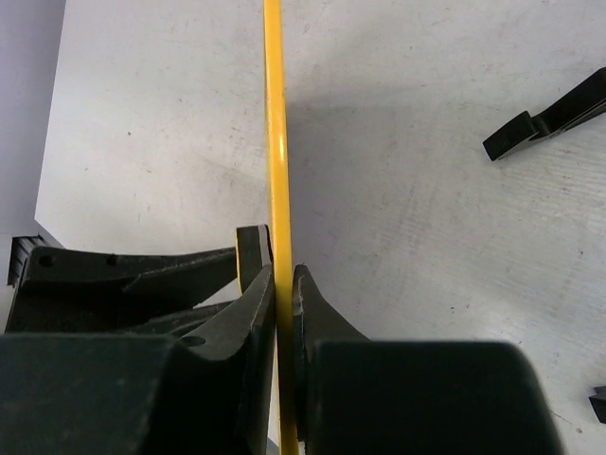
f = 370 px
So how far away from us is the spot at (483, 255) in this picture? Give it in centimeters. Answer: 23.3 centimeters, roughly.
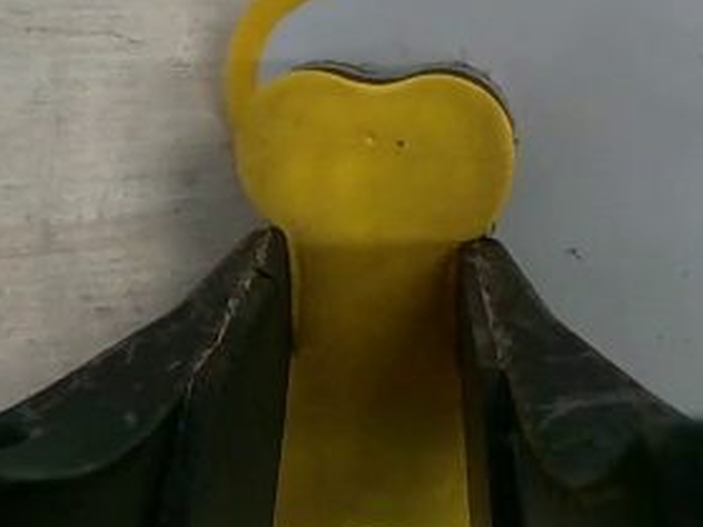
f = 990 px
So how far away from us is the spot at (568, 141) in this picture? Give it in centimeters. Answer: 14.5 centimeters, roughly.
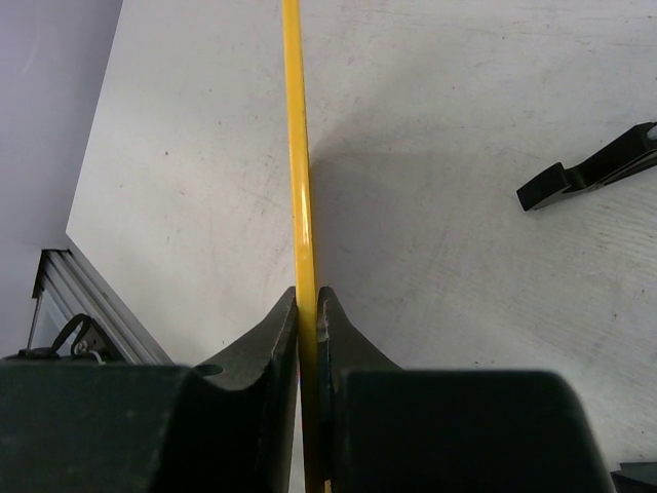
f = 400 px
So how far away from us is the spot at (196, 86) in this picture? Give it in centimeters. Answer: 46.5 centimeters, roughly.
